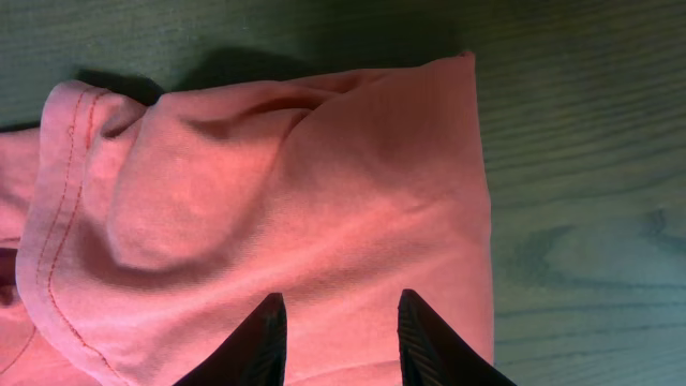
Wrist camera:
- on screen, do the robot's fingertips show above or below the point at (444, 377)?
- above
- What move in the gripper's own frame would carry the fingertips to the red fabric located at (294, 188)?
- left 20 mm, up 11 mm, forward 64 mm
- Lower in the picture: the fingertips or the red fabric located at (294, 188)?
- the fingertips
